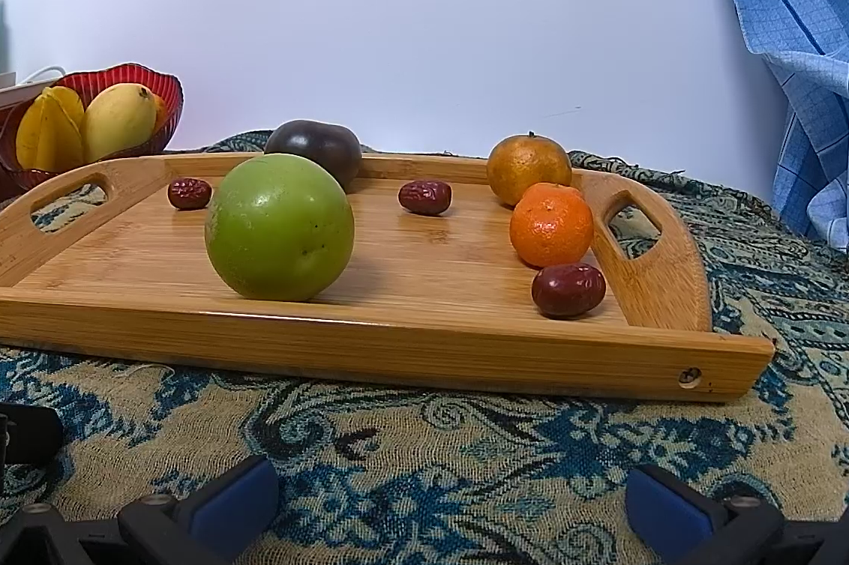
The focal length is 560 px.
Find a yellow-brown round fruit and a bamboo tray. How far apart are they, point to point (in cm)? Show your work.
Yellow-brown round fruit: pixel (520, 162), depth ≈ 32.3 cm
Bamboo tray: pixel (115, 256), depth ≈ 25.7 cm
Gap in the image plane ≈ 22.8 cm
Depth gap = 32.3 - 25.7 = 6.6 cm
Total distance = √(gap in the image plane² + depth gap²) = √(22.8² + 6.6²) = 23.7 cm
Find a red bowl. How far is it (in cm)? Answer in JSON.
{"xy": [169, 97], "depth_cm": 51.3}
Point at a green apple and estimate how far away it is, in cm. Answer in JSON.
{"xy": [278, 219], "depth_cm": 18.6}
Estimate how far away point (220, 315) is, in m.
0.176
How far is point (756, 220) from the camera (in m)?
0.466
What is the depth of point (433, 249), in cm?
28.0
